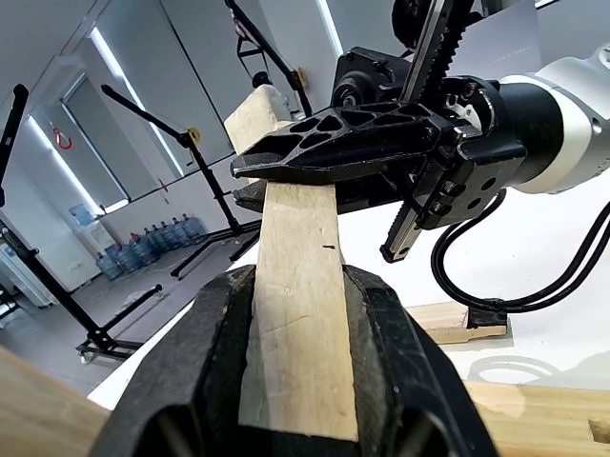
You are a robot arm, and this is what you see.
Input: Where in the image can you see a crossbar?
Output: (x=300, y=286)
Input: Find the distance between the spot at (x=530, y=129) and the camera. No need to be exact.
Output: 13 cm
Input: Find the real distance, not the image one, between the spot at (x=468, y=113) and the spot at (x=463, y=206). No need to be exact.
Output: 4 cm
